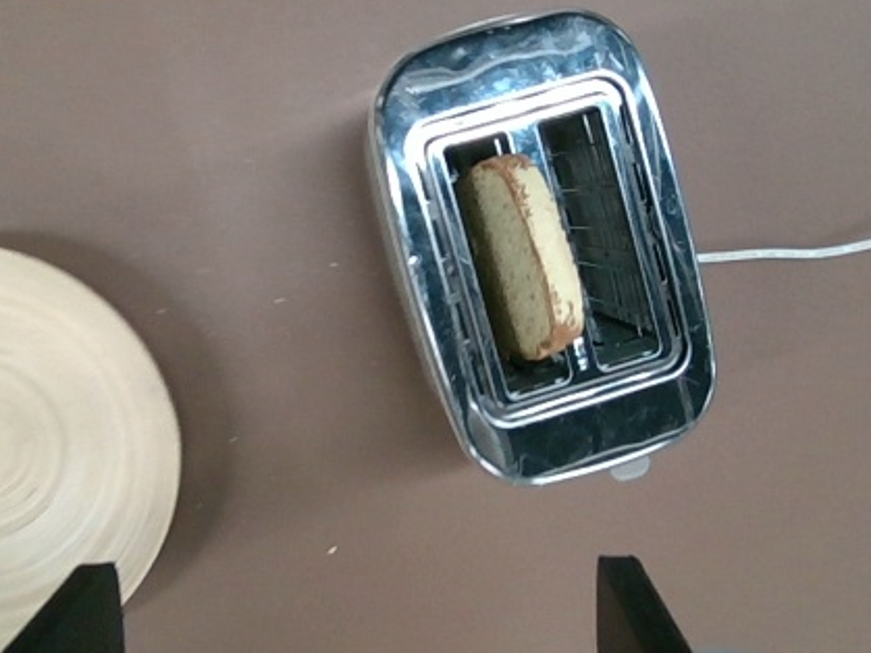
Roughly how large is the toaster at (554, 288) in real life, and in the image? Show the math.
Real size ~ 24.4 cm
Opposite edges: (480, 24), (604, 466)
Apparent size = sqrt((604 - 480)**2 + (466 - 24)**2) = 459 px
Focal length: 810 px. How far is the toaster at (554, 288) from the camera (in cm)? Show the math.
Distance from the camera = focal length * real size / apparent size = 810 * 24.4 / 459 = 43.1 cm
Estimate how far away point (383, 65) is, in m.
0.576
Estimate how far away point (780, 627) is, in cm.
64.8
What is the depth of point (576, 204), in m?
0.466
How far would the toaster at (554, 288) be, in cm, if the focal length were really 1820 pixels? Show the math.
Distance from the camera = focal length * real size / apparent size = 1820 * 24.4 / 459 = 96.7 cm
